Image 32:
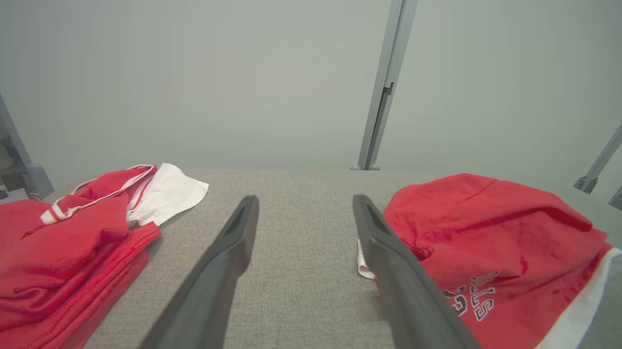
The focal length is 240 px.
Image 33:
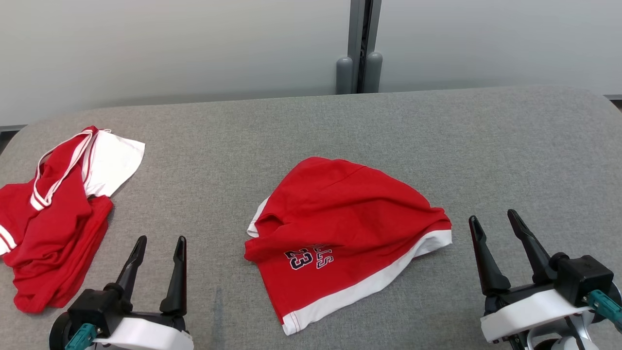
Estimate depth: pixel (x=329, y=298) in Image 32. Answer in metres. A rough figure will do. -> 0.22 metres.
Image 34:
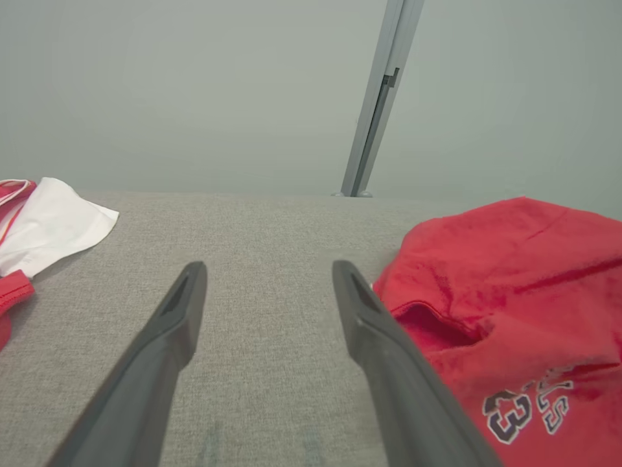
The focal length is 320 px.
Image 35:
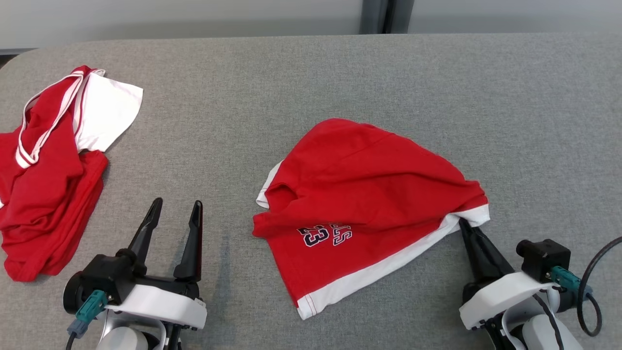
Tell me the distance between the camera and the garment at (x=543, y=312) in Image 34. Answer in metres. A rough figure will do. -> 0.20 metres.
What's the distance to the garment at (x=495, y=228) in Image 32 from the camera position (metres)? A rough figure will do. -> 0.25 metres.
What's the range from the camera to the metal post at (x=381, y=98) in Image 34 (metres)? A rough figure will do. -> 0.68 metres.
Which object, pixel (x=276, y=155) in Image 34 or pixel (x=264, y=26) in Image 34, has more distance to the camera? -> Pixel (x=276, y=155) in Image 34.
